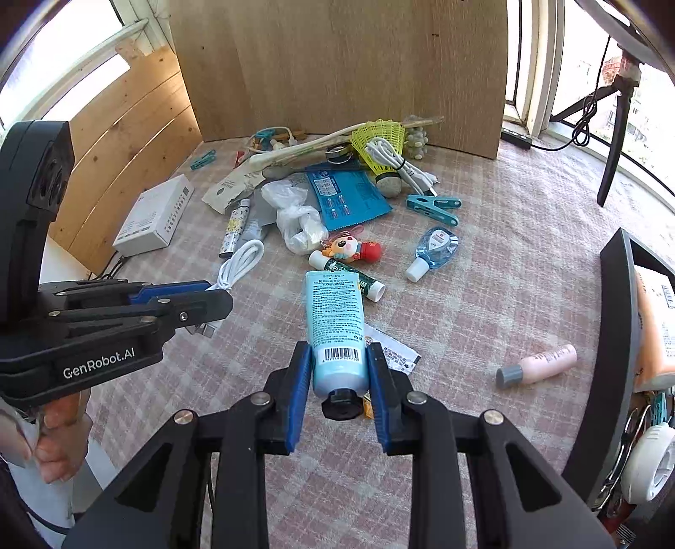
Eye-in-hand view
depth of the pink bottle seen at <538, 365> = 137 millimeters.
nearer of the light-blue cream tube seen at <336, 317> and point <294, 308> = The light-blue cream tube seen at <336, 317>.
real distance the pink bottle seen at <538, 365> to the light-blue cream tube seen at <336, 317> = 150 millimeters.
point <199, 116> distance from viewpoint = 397 millimeters.
point <279, 246> z-depth = 257 millimeters.
